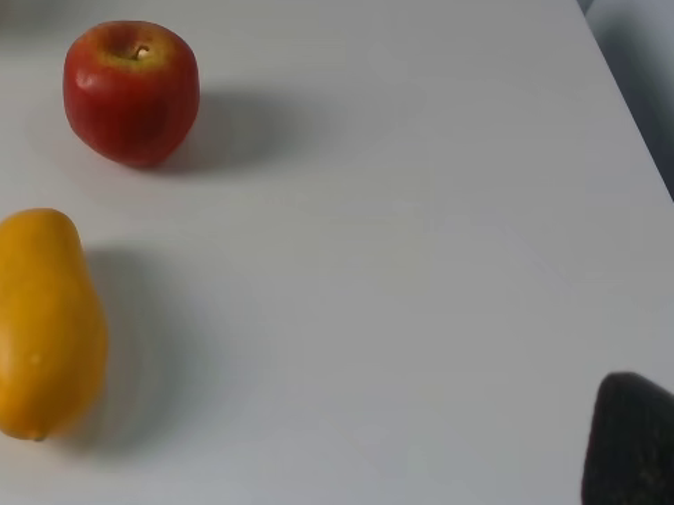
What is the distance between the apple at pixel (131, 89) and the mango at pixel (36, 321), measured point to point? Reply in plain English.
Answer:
~14.6 cm
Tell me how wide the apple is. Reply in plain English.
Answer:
About 7.5 cm across.
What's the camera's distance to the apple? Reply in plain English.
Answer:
About 44.9 cm from the camera.
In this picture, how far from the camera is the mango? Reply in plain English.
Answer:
That's 35.5 cm.
